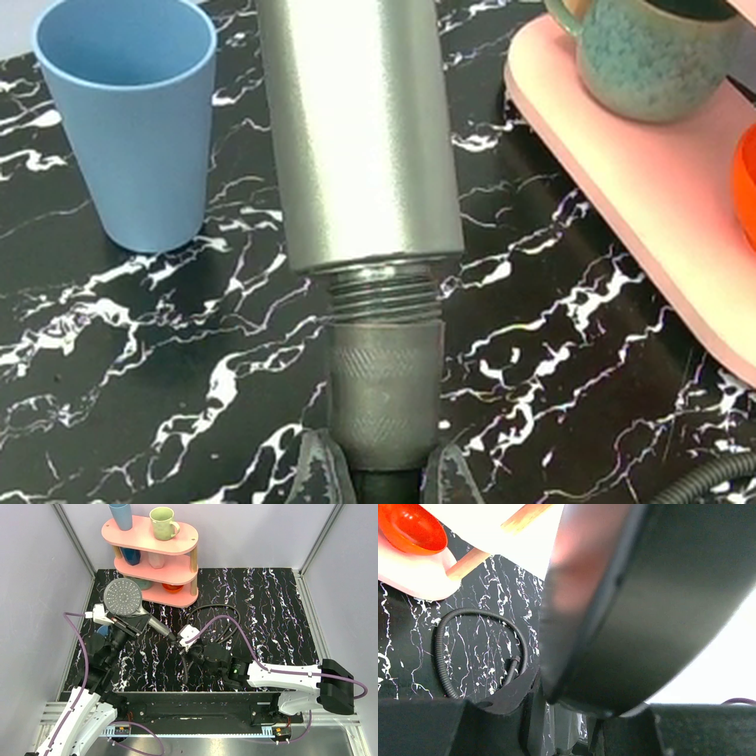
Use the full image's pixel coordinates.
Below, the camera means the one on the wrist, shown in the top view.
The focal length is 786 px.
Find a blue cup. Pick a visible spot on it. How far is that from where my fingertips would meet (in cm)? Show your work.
Where the fingertips would meet: pixel (396, 458), depth ≈ 14.9 cm
Blue cup: pixel (139, 108), depth ≈ 37.1 cm
Ahead = object depth - fingertip depth = 37.1 - 14.9 = 22.2 cm
Right of the fingertips ≈ -12.5 cm
Down from the fingertips ≈ -13.7 cm
Straight-line distance = √(ahead² + right² + down²) = √(22.2² + (-12.5)² + (-13.7)²) = 28.9 cm
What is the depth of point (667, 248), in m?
0.50
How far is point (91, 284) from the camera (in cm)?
45.0
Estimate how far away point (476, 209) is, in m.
0.54
